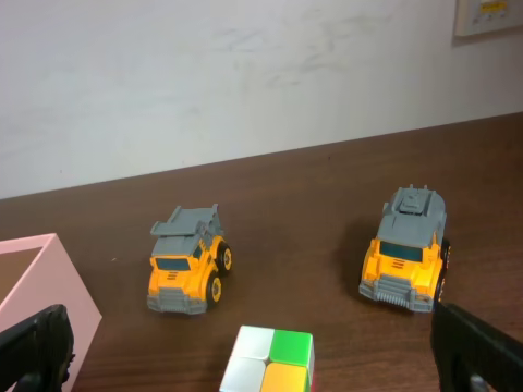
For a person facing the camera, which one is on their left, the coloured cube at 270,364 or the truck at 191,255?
the coloured cube
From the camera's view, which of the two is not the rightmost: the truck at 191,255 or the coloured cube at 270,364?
the truck
